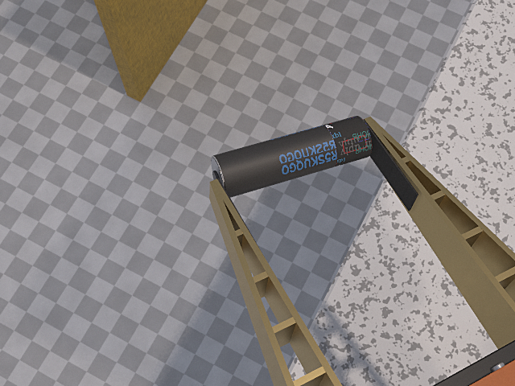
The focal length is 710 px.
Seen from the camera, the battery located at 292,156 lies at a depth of 11 inches.
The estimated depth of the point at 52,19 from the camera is 58 inches.
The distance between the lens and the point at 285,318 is 10 inches.
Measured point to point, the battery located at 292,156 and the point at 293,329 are 3 inches apart.
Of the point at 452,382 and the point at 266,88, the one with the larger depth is the point at 266,88.
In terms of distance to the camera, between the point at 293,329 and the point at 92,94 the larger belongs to the point at 92,94.
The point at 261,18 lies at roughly 59 inches from the camera.
